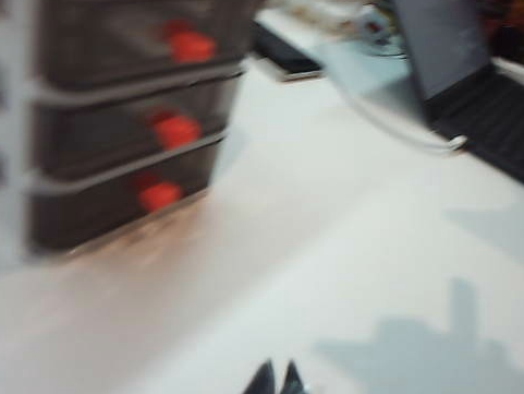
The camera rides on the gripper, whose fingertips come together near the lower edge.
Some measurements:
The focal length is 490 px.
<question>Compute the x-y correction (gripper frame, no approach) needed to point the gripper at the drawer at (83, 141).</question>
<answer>It's 119 mm left and 25 mm down.</answer>
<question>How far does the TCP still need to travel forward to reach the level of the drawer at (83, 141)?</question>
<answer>Still 170 mm.</answer>
